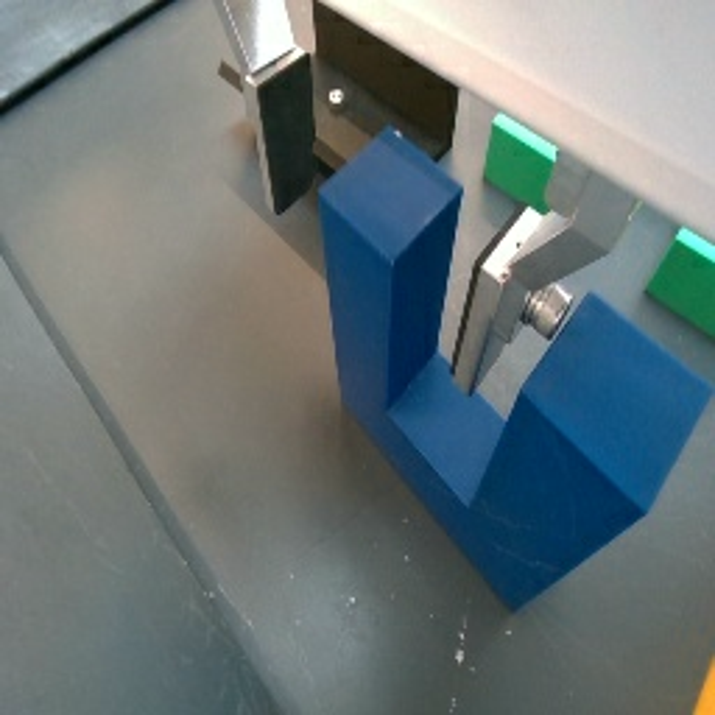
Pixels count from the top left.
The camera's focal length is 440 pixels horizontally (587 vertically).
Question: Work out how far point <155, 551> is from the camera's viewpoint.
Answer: 17.1 centimetres.

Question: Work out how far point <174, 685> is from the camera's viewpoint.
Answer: 14.3 centimetres.

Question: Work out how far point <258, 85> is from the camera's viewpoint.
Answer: 11.9 centimetres.

